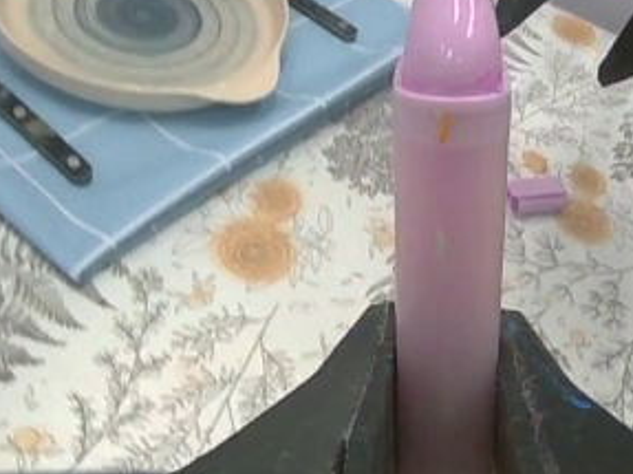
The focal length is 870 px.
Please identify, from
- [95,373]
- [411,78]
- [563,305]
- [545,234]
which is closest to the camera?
[411,78]

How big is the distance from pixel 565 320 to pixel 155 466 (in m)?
0.25

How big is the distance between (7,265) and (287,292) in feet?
0.46

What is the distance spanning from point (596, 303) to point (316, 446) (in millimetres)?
463

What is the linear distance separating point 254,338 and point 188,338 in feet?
0.11

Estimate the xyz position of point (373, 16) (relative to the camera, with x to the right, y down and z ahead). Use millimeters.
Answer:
(44, -166, 650)

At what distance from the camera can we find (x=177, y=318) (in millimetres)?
461

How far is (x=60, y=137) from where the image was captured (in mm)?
511

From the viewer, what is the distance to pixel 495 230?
0.352 feet

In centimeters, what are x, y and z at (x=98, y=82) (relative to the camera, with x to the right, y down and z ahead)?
(-12.3, -8.9, 52.0)

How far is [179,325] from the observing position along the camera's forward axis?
1.508ft

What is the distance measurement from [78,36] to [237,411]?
269 mm

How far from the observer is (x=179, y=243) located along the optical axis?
49.2 cm

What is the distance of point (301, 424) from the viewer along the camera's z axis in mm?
93

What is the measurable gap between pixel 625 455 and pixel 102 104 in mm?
495

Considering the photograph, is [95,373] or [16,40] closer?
[95,373]

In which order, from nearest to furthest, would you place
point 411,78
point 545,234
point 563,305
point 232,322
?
point 411,78, point 232,322, point 563,305, point 545,234

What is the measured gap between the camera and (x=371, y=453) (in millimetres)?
87

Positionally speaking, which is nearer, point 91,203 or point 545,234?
point 91,203

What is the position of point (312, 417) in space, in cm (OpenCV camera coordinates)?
(0.0, 2.0, 9.5)

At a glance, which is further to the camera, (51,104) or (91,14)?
(91,14)

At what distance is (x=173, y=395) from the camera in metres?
0.43

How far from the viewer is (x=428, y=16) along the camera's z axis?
0.320ft
